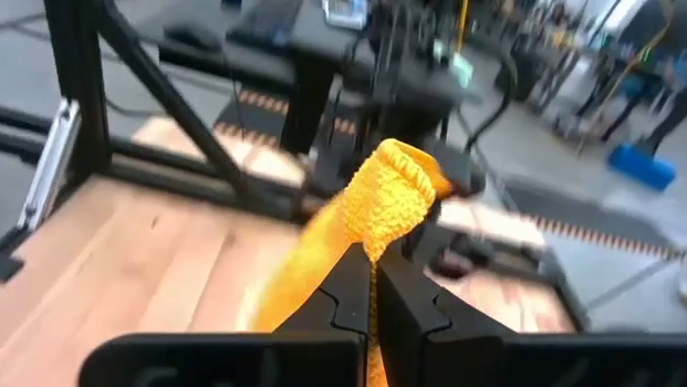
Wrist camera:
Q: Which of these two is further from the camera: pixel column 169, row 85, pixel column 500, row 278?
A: Pixel column 500, row 278.
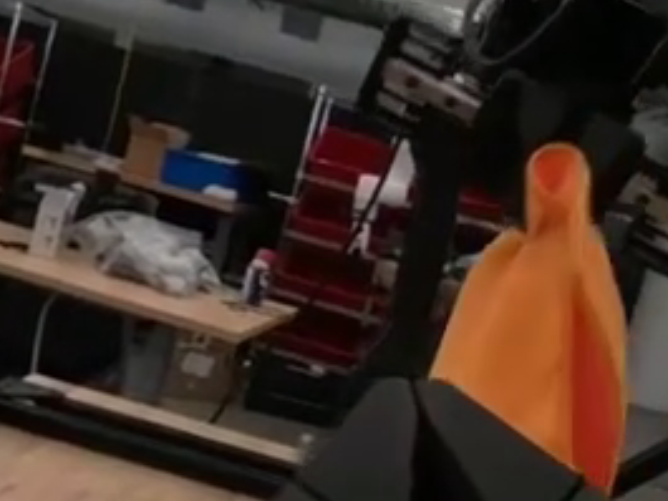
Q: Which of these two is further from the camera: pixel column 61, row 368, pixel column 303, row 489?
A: Pixel column 61, row 368.
